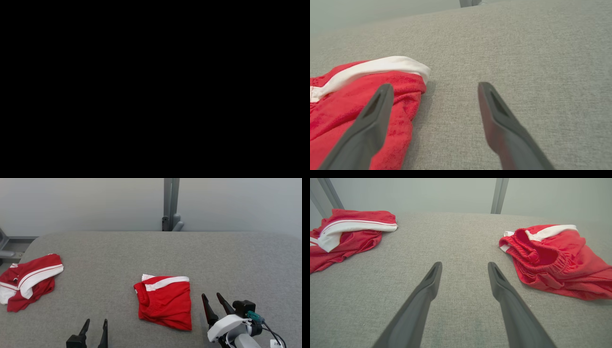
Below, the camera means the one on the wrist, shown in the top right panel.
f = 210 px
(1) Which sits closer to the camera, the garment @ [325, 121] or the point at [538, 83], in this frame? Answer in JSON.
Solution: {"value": "garment @ [325, 121]"}
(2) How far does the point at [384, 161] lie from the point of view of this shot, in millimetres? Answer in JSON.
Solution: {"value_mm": 151}
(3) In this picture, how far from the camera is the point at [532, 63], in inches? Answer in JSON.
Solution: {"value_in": 9.5}
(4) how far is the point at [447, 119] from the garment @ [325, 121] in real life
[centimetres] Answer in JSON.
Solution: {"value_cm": 10.8}
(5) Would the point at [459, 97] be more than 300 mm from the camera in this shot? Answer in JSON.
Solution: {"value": false}
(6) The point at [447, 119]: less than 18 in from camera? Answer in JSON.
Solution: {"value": true}
